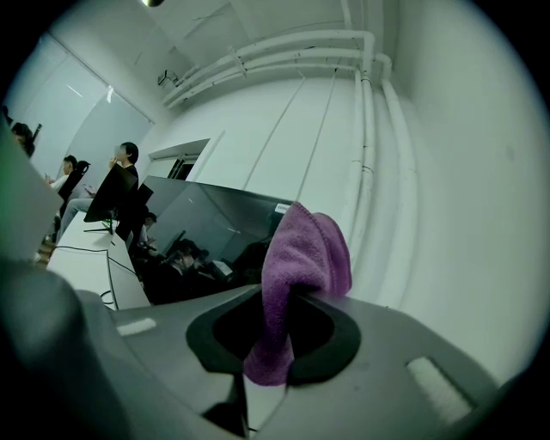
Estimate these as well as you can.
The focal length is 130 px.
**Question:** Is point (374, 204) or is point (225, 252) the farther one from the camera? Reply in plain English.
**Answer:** Point (374, 204) is deeper.

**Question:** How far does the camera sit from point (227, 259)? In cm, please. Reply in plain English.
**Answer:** Depth: 13.8 cm.

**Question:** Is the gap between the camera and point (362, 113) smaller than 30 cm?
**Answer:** nope

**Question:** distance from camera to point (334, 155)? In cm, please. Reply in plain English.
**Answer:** Roughly 58.0 cm from the viewpoint.

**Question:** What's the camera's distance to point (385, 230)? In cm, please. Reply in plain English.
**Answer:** Estimated at 42.2 cm.

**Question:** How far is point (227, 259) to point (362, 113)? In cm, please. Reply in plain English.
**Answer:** Roughly 91.6 cm.

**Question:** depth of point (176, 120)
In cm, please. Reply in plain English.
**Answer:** 183.7 cm, roughly.

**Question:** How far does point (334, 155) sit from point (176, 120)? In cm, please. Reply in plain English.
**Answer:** roughly 302.0 cm

